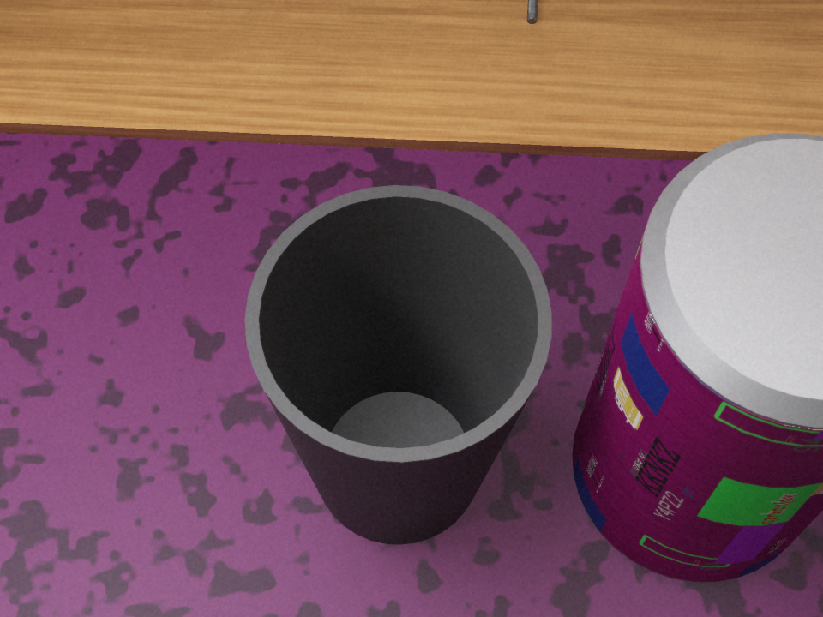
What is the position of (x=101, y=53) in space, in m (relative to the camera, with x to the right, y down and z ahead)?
(-0.099, -0.081, 0.423)

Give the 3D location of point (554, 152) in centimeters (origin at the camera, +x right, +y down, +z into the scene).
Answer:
(4.4, -4.8, 41.3)

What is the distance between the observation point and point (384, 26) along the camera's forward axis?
42.9 centimetres

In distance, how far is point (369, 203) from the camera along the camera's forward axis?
29.8 centimetres

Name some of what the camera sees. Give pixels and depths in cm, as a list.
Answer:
- cup (398, 351): 35.5 cm

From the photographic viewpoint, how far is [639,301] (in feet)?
0.873

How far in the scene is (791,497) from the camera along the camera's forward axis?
0.940ft

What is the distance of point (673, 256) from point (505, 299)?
0.182 ft

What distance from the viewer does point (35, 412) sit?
37.4 centimetres

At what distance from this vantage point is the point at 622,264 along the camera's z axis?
39.7 centimetres

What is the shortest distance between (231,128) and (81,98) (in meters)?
0.048

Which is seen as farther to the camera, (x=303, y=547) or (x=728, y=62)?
(x=728, y=62)

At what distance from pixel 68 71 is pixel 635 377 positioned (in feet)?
0.745

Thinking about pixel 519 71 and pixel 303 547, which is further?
pixel 519 71

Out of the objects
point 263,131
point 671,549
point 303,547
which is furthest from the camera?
point 263,131

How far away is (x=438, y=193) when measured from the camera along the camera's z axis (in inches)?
11.72

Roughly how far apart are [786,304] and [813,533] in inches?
5.05

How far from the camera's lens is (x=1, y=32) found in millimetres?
426
